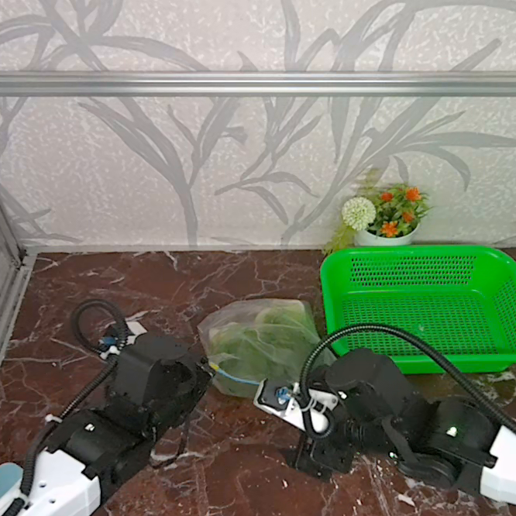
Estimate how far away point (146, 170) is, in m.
1.117
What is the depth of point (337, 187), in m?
1.160
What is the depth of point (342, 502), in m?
0.884
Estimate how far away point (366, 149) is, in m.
1.096
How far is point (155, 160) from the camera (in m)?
1.098
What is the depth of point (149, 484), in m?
0.907
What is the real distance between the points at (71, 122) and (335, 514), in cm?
81.1
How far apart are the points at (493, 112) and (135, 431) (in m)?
0.855
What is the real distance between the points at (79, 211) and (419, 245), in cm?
69.9
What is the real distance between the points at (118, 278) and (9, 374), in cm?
28.4
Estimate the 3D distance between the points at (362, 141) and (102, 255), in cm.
59.5
